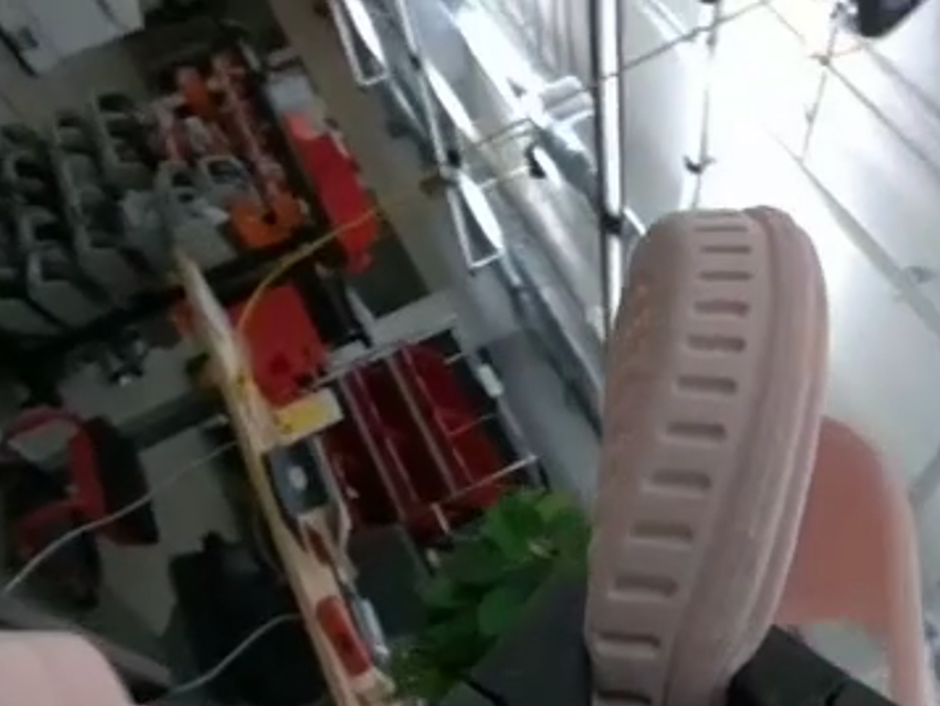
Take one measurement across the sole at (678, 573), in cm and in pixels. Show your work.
True size ≈ 1.9 cm
Edges: (592, 565), (783, 584)
Size in pixels = √((783 − 592)² + (584 − 565)²) = 192 px
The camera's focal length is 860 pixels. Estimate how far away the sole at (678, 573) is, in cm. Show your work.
Distance from the camera = focal length × true size / size in pixels = 860 × 1.9 / 192 = 8.5 cm
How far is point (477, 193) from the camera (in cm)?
574.1
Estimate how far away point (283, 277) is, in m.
3.018
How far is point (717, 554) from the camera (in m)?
0.083
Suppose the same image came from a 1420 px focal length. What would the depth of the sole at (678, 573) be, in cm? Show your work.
Distance from the camera = focal length × true size / size in pixels = 1420 × 1.9 / 192 = 14.1 cm
